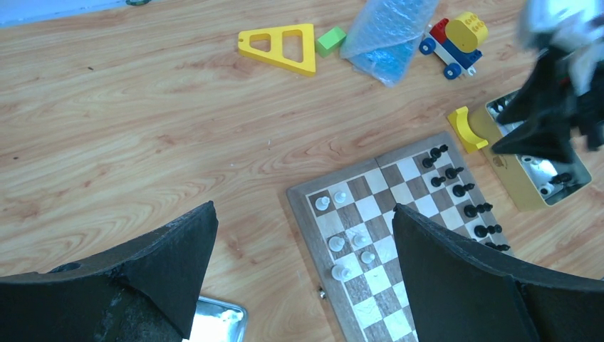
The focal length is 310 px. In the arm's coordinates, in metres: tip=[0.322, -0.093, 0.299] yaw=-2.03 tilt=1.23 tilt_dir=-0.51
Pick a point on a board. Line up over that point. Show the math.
Board: at (387, 181)
Spot straight below the gripper: (273, 255)
Error right in the image ≈ 0.161 m
Error up in the image ≈ 0.108 m
Image right, in the arm's axes = (cos(yaw), sin(yaw)) = (cos(-2.03), sin(-2.03)) = (-0.443, -0.896)
Image up, in the arm's axes = (-sin(yaw), cos(yaw)) = (0.896, -0.443)
Move = error right × image right + error up × image up = 0.161 × (-0.443, -0.896) + 0.108 × (0.896, -0.443) = (0.025, -0.192) m
New position = tip + move = (0.322, -0.093) + (0.025, -0.192) = (0.347, -0.285) m
Length of the move = √(0.025² + (-0.192)²) = 0.194 m
Lined up before the move (within 0.02 m)? 0.194 ≥ 0.02, so no
